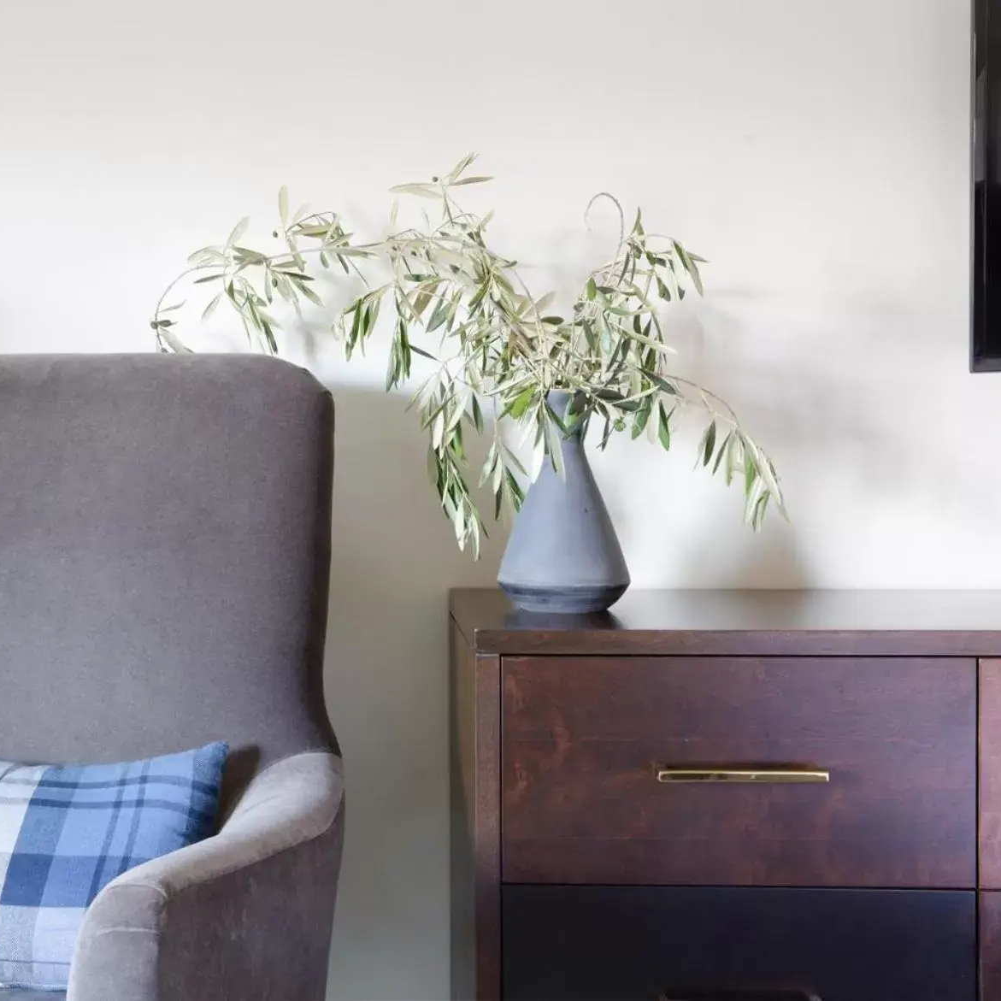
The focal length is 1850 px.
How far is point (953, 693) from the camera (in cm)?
223.3
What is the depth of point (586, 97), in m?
2.762
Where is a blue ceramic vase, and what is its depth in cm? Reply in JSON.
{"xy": [565, 537], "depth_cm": 242.9}
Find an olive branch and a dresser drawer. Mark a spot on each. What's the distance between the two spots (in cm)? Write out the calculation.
Olive branch: at (486, 340), depth ≈ 242.6 cm
Dresser drawer: at (741, 727), depth ≈ 225.4 cm
Difference across the image ≈ 56.5 cm
Depth difference = 242.6 - 225.4 = 17.2 cm
Distance = √(difference across the image² + depth difference²) = √(56.5² + 17.2²) = 59.1 cm
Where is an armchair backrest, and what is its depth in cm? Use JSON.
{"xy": [101, 562], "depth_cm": 242.6}
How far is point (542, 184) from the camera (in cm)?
276.3
